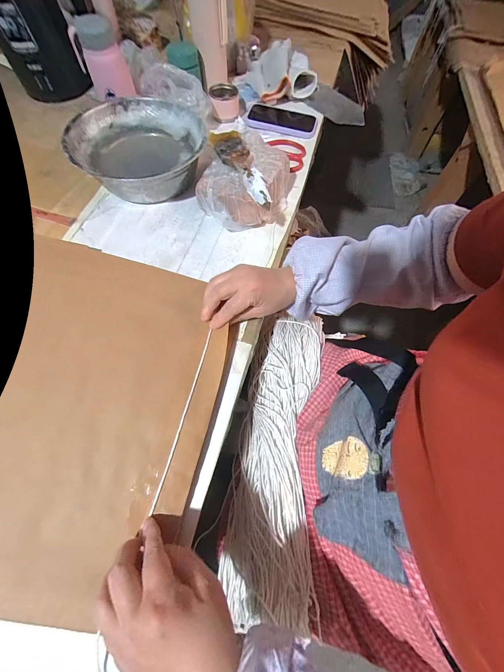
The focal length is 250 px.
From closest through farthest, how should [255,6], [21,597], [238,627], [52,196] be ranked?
[21,597] → [238,627] → [52,196] → [255,6]

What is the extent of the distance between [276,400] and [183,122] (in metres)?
0.534

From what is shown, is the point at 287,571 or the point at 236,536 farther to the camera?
the point at 236,536

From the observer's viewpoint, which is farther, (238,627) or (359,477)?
(238,627)

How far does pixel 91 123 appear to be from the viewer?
47.0 centimetres

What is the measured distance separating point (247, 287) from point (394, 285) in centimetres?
18.8

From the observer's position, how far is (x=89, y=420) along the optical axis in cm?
27.4

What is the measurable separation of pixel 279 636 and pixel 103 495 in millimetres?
196

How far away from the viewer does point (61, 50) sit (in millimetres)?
561

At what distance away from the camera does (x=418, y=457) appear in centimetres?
18.7

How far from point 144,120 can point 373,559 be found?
745mm

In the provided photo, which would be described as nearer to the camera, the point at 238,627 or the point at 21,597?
the point at 21,597

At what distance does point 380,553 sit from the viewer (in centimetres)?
22.7

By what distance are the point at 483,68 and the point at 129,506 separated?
1768 millimetres

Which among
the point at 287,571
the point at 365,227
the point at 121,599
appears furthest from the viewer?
the point at 365,227

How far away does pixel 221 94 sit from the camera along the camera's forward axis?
0.576m

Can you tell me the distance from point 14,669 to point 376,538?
339mm

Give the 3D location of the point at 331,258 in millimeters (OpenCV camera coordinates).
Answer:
(99, -97, 317)

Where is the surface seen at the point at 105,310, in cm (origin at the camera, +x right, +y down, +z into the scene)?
(-19.0, -3.3, 33.0)

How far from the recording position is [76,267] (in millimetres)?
346

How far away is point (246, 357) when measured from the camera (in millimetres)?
350

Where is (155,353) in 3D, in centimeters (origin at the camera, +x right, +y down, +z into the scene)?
(-12.2, 2.2, 32.0)

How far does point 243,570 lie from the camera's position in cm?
30.5
